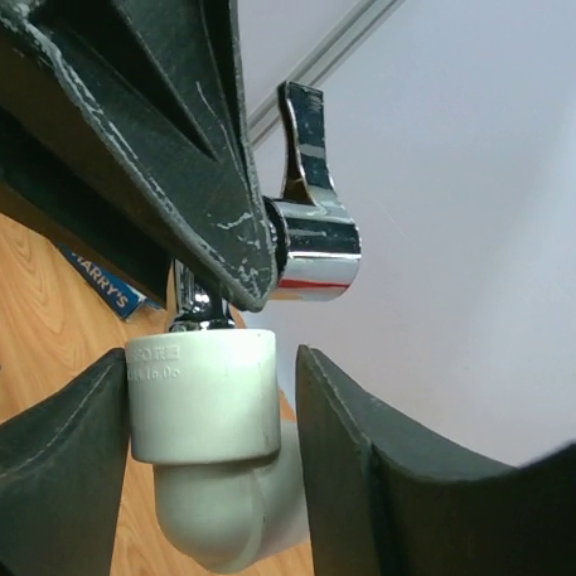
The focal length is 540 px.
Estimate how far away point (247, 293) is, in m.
0.126
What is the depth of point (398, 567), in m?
0.063
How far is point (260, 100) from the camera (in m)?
0.772
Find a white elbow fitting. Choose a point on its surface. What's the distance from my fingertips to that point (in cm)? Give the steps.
Where the fingertips would meet: pixel (190, 365), depth ≈ 14.9 cm
White elbow fitting: pixel (212, 435), depth ≈ 11.6 cm
Ahead = object depth - fingertip depth = 11.6 - 14.9 = -3.3 cm
Right of the fingertips ≈ 0.6 cm
Down from the fingertips ≈ 1.1 cm
Total distance = √(ahead² + right² + down²) = √((-3.3)² + 0.6² + 1.1²) = 3.5 cm
